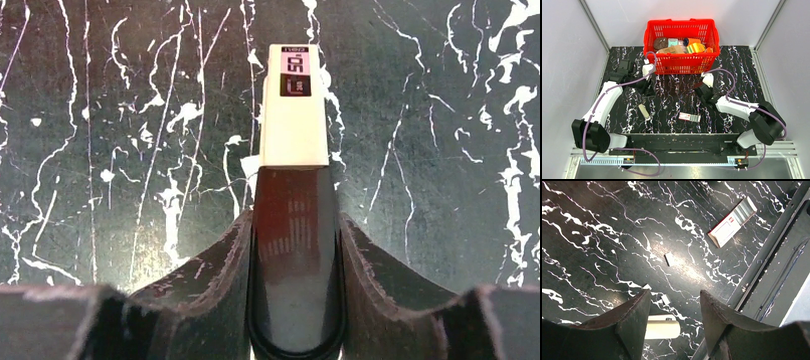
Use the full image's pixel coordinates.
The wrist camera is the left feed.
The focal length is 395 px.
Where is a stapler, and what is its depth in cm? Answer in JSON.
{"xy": [294, 119], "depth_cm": 16.2}
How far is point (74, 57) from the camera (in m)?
0.22
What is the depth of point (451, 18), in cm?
22.6
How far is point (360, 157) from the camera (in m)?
0.22
